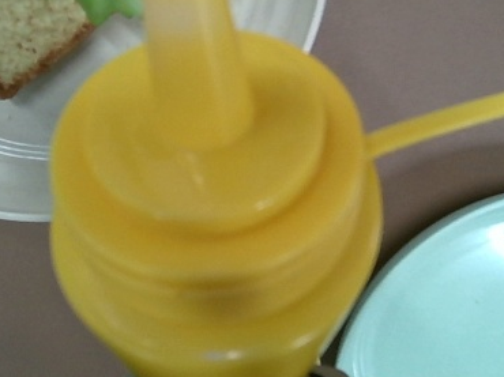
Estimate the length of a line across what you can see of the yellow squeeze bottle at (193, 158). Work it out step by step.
True size ~ 5.3 cm
Edges: (60, 121), (380, 210)
Size in pixels = sqrt((380 - 60)**2 + (210 - 121)**2) = 332 px
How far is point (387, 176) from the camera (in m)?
0.25
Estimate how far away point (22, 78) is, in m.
0.18
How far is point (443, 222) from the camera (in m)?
0.24
